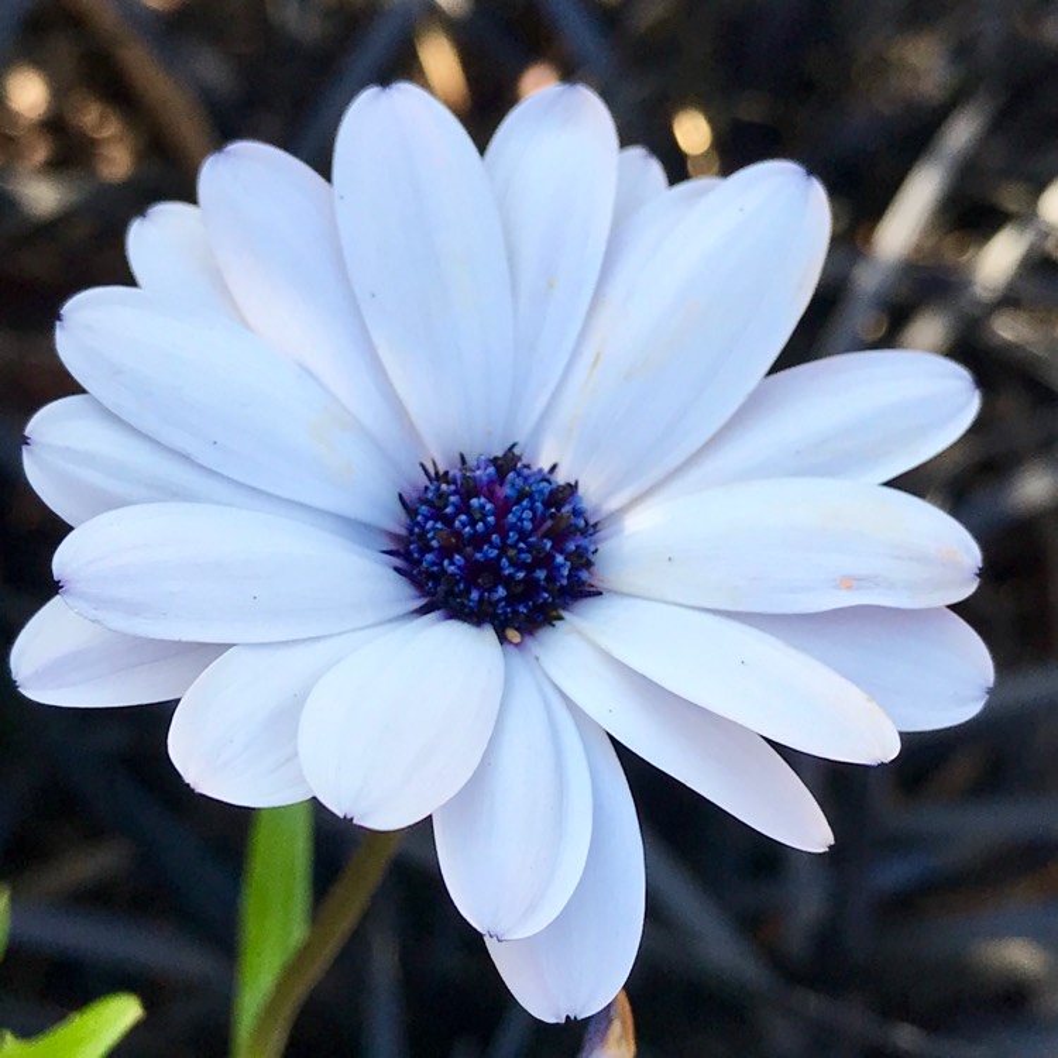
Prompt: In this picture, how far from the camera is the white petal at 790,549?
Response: 10.1 cm.

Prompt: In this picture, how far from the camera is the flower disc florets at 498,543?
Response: 11.4 cm.

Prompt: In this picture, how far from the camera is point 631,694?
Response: 10.0 cm.

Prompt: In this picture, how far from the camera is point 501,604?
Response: 11.1 cm.

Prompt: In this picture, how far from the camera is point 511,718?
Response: 9.9 cm.

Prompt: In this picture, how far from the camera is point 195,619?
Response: 9.2 cm.

